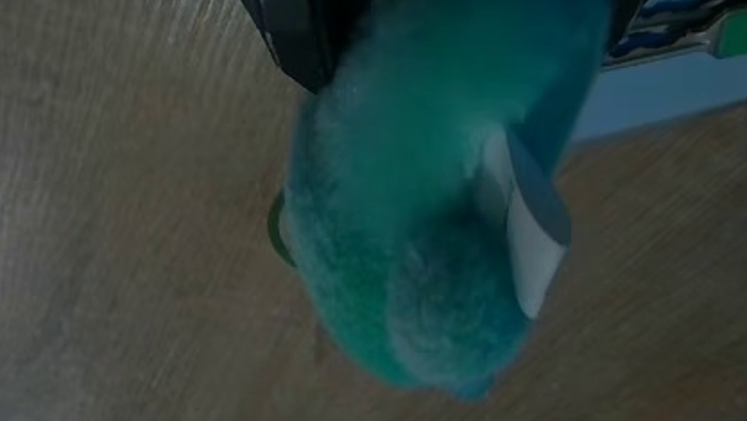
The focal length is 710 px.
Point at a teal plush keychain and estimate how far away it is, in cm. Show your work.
Position in the image: (432, 142)
Opposite edges: (337, 68), (576, 117)
Span in pixels = √((576 − 337)² + (117 − 68)²) = 244 px
Real span ≈ 2.9 cm
Depth = focal length × real span ÷ span in pixels = 710 × 2.9 ÷ 244 = 8.4 cm
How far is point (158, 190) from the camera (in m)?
0.219
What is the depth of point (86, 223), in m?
0.229
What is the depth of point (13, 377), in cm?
31.1
